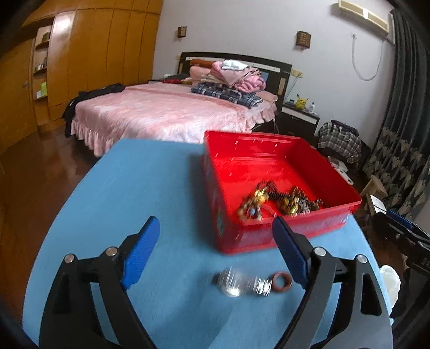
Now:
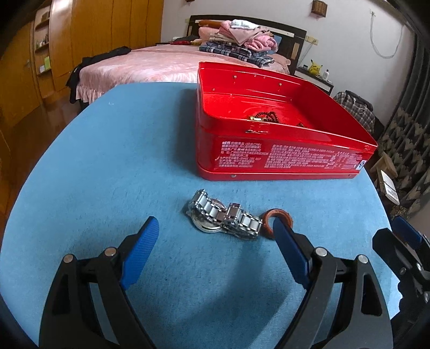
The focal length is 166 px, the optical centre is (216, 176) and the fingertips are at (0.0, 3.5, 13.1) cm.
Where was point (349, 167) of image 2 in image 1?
[337, 222]
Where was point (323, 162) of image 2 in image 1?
[316, 227]
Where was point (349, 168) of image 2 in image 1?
[337, 223]
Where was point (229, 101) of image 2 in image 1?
[232, 166]
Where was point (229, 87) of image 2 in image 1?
[230, 152]
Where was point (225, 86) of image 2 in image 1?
[227, 151]
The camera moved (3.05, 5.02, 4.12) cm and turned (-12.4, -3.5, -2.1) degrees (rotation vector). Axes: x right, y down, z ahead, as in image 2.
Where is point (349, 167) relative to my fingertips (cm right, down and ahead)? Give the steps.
Same point in image 1: (337, 222)
Lens distortion: too large to triangulate
Estimated depth ≈ 16.8 cm
Right of the camera ≈ 17.7 cm
Down from the camera ≈ -1.2 cm
From the fingertips = (right, down, depth) − fingertips = (17.7, -1.2, 16.8) − (0.0, 3.5, 13.1) = (17.7, -4.7, 3.7) cm
If I closed now, would that point be between the fingertips? no
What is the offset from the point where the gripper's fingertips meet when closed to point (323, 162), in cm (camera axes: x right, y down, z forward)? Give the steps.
Same point in image 1: (316, 227)
Lens distortion: too large to triangulate
Estimated depth ≈ 15.4 cm
Right of the camera ≈ 11.7 cm
Down from the camera ≈ -1.5 cm
From the fingertips = (right, down, depth) − fingertips = (11.7, -1.5, 15.4) − (0.0, 3.5, 13.1) = (11.7, -5.0, 2.3) cm
If I closed now, would that point be between the fingertips? no
